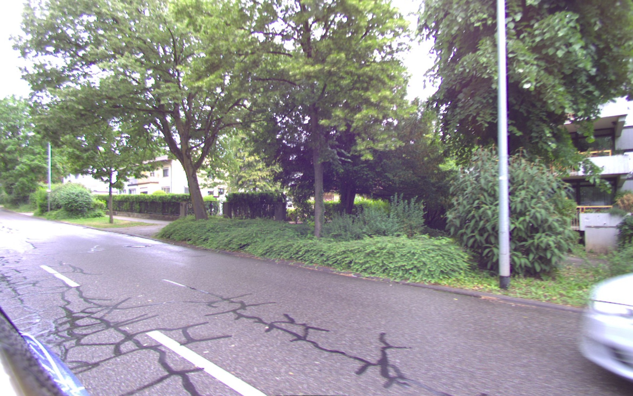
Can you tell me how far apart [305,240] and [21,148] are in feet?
177

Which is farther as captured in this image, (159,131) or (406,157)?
(159,131)

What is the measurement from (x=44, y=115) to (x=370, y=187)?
1454 centimetres

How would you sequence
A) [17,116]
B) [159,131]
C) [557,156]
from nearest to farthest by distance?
[557,156], [159,131], [17,116]

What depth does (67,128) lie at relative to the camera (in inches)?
516

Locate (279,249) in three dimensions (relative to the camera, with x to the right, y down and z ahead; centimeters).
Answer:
(-90, 144, 930)

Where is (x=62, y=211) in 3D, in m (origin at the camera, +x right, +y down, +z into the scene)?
(-19.66, 1.13, 25.92)

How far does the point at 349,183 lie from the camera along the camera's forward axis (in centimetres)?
1487

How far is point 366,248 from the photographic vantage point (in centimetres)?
776

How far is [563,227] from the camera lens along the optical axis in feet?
20.7

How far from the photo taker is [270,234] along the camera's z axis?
10426 millimetres

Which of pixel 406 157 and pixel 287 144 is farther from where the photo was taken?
pixel 406 157

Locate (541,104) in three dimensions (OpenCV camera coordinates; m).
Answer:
(5.73, -2.24, 8.19)

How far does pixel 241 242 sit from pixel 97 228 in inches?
538

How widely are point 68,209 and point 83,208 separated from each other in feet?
3.06

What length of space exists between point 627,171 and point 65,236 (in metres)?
26.2

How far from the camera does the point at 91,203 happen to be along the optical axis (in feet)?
85.3

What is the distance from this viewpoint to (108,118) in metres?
13.9

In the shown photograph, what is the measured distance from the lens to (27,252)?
379 inches

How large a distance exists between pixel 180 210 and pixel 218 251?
13171mm

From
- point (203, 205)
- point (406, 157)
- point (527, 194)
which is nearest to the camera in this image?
point (527, 194)

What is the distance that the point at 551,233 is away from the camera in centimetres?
654
